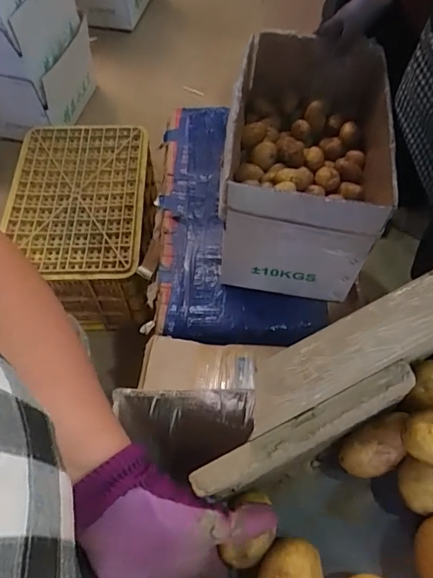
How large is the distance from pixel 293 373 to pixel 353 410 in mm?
45

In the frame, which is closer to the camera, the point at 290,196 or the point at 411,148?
the point at 290,196

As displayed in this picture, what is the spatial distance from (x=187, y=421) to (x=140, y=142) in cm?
102.4

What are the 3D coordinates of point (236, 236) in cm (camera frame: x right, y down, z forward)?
(3.3, -8.9, 78.1)

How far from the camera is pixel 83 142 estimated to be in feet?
4.324

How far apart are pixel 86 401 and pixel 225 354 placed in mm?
555

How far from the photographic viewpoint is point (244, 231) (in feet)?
2.512

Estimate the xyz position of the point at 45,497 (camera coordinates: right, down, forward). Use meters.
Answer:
(-0.065, 0.080, 0.177)

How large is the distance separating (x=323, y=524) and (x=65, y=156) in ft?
4.043

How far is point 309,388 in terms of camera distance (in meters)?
0.289

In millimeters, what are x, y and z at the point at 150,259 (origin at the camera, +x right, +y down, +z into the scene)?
(-154, -69, 1082)

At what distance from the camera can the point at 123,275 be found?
110.0cm

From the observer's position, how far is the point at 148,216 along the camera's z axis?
1.218 meters

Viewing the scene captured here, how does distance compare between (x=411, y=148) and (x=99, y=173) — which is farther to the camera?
(x=99, y=173)

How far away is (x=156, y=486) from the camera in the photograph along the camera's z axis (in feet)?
0.980

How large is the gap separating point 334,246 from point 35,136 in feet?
3.281

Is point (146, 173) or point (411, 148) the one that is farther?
point (146, 173)

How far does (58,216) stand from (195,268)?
1.543 ft

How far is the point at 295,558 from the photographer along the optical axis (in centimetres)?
32.1

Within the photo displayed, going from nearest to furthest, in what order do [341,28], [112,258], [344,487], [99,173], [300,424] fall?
[300,424]
[344,487]
[341,28]
[112,258]
[99,173]

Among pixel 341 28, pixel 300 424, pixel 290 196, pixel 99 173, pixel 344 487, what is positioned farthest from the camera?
pixel 99 173

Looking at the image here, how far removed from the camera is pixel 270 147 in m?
0.858

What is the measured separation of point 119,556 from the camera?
0.292 metres
